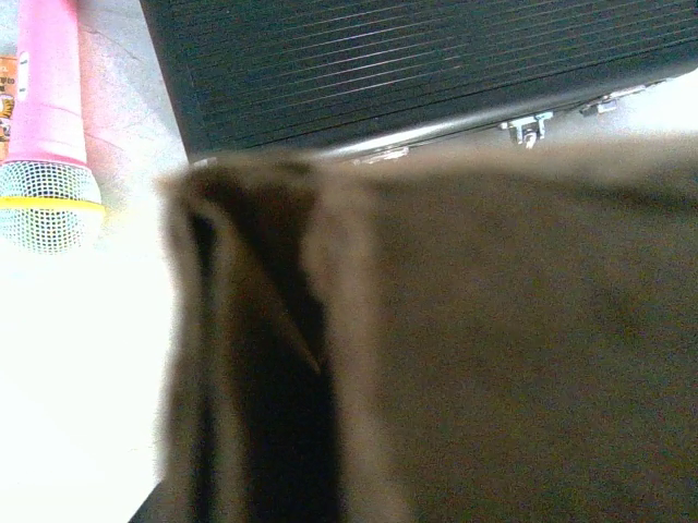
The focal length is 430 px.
### Estimate depth: the point at (314, 44). Tell me briefly.
205 millimetres or so.

### How much extra distance from the camera does the point at (646, 86) have compared with the point at (194, 104)? Answer in a sentence.
The point at (646, 86) sits 48 millimetres further back.

### Who's farther from the camera here, the point at (513, 104) or the point at (104, 339)? Answer in a sentence.
The point at (104, 339) is the farther one.

### Check: the point at (591, 81) nearer than 600 millimetres to camera?
yes

### Distance of the point at (37, 341) from the lens? Tell me briefly.
259 millimetres from the camera.

### How far would I have to move to get from the point at (37, 341) to the point at (646, 86) in a straight line? Tell me briefly.
Estimated: 394 millimetres.

### how far is the point at (104, 339) from the point at (314, 44) in real life
Tell me briefly.
About 213 millimetres.

